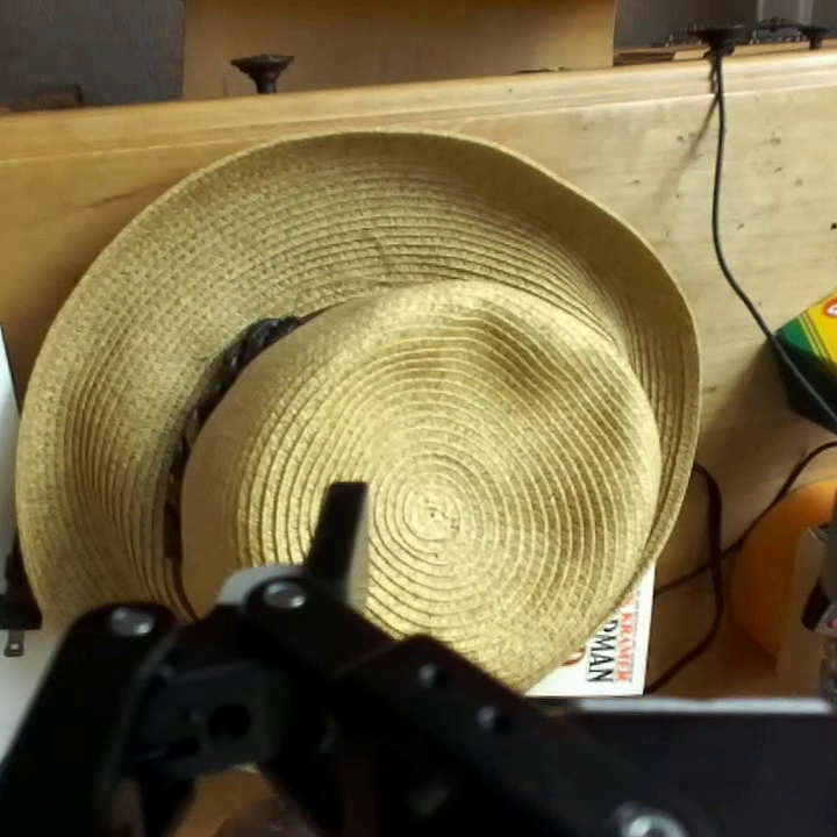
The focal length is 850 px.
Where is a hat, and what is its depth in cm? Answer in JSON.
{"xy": [477, 385], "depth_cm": 32.6}
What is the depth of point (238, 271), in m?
0.359
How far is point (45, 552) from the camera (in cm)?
35.5
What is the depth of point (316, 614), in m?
0.111
